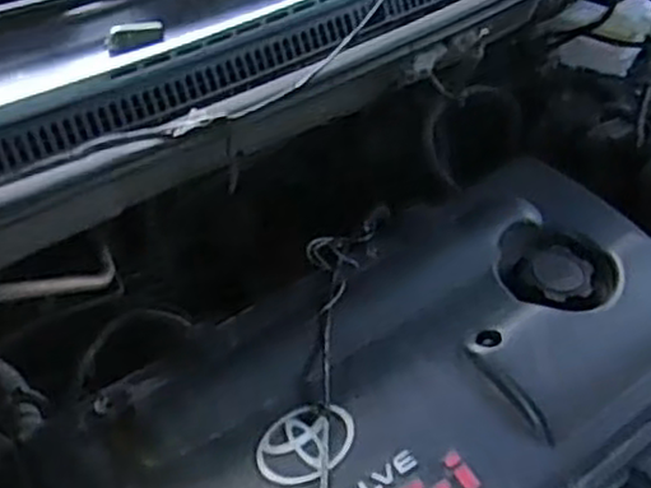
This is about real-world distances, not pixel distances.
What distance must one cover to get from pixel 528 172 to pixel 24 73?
1.578 ft

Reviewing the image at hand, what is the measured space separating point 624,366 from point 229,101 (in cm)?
39.1

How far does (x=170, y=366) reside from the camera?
65.7 cm

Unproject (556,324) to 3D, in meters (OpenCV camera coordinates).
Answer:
(0.190, 0.065, 0.704)

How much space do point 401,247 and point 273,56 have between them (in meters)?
0.217

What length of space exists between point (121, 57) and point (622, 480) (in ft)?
1.698

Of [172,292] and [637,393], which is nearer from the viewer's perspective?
[637,393]

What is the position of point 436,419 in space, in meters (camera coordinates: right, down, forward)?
(0.083, 0.131, 0.641)

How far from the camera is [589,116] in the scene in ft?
3.197

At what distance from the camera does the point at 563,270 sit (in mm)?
750

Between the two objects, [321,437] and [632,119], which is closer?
[321,437]

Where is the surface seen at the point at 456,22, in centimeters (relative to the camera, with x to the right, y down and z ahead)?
(11.9, -20.2, 75.2)

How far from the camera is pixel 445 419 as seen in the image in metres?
0.642

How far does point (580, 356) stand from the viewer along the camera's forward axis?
694 mm

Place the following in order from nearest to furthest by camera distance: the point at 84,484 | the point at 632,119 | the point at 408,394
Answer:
the point at 84,484
the point at 408,394
the point at 632,119

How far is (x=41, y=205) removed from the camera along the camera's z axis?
607 mm

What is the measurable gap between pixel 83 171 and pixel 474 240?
364mm

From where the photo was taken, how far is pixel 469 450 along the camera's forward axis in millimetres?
632

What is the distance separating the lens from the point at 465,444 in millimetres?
633

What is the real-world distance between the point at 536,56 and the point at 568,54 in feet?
0.123

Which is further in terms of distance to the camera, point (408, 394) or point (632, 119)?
point (632, 119)

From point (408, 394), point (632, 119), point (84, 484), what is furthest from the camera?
point (632, 119)

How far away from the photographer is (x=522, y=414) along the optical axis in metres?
0.651
